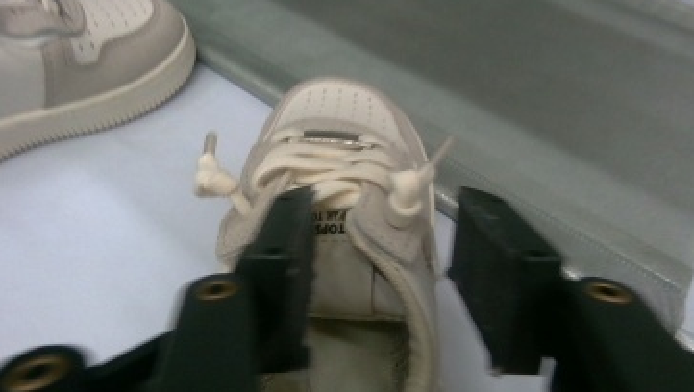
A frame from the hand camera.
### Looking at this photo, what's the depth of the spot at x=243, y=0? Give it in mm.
276 mm

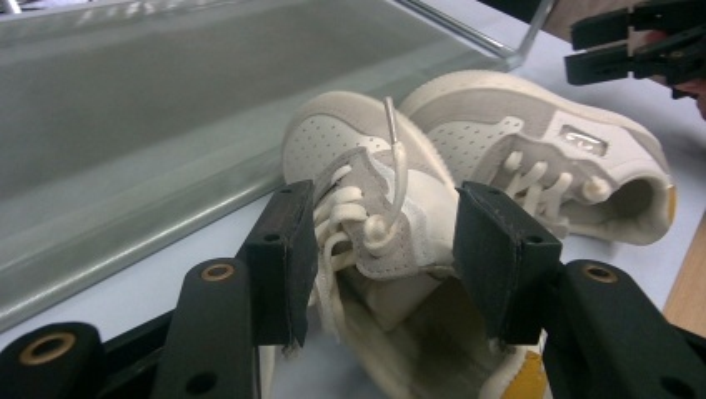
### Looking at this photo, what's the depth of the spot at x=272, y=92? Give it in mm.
280 mm

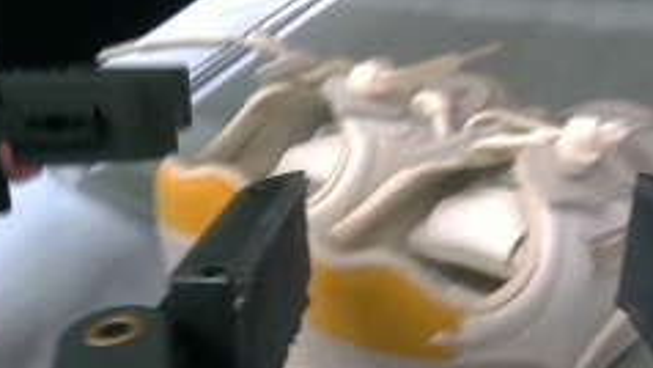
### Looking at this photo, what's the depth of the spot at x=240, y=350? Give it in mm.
73 mm

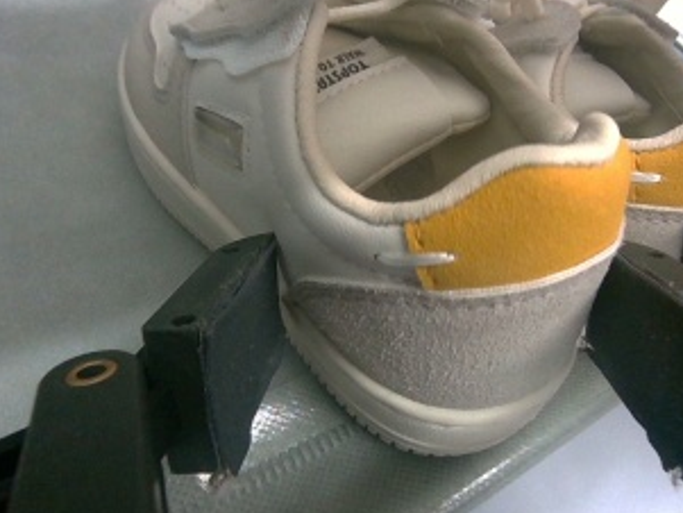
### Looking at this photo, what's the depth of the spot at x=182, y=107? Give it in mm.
104 mm

